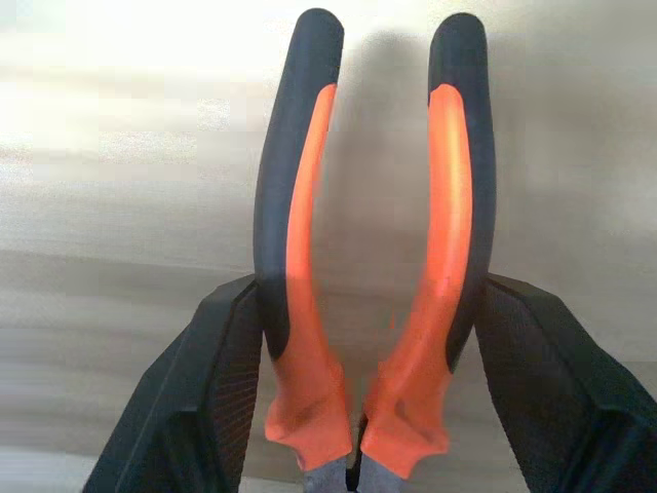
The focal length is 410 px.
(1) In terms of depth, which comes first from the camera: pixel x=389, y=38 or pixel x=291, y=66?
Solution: pixel x=291, y=66
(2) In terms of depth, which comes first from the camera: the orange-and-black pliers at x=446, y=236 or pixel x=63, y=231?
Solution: the orange-and-black pliers at x=446, y=236
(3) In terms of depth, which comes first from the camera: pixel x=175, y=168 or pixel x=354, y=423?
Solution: pixel x=354, y=423
